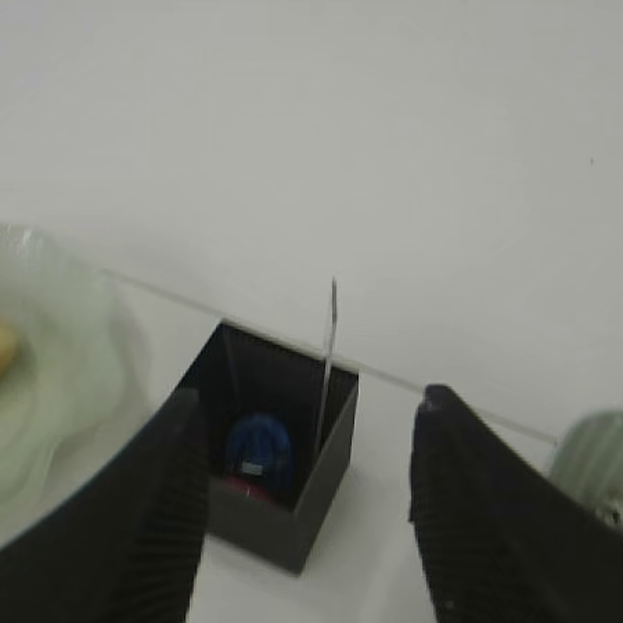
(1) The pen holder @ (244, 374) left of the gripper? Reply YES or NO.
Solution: YES.
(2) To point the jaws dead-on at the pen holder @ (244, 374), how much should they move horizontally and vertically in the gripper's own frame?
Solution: Left 2.9 cm, down 12.4 cm.
